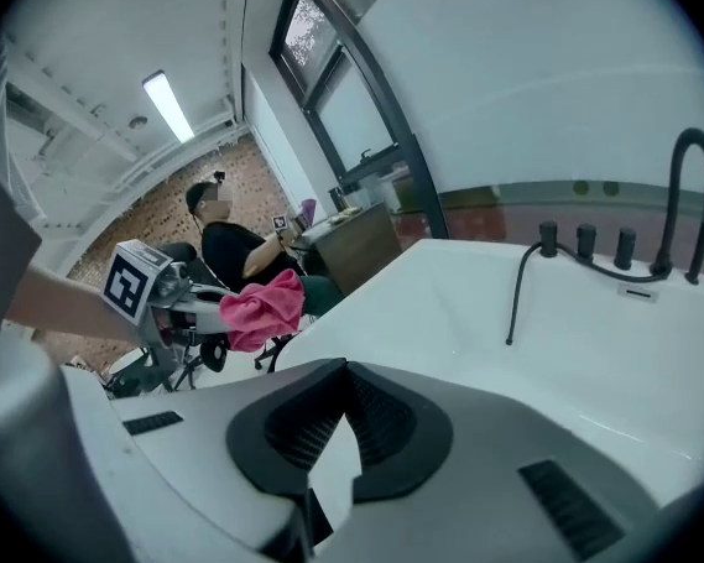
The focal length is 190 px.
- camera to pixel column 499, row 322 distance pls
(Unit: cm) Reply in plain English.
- Pixel column 499, row 322 sits 50.3 centimetres from the camera.
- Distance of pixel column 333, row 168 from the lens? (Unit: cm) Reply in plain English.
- The z-distance from the camera to pixel column 333, row 168 is 166.2 centimetres.
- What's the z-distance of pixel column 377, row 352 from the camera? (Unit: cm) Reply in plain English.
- In this image, the depth of pixel column 377, row 352 is roughly 61.1 centimetres.
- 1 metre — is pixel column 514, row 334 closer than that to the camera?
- yes
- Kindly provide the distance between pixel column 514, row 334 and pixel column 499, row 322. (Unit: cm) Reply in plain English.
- The actual distance between pixel column 514, row 334 and pixel column 499, row 322 is close to 6.1 centimetres.
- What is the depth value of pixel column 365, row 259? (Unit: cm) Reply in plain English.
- Pixel column 365, row 259 has a depth from the camera of 98.3 centimetres.
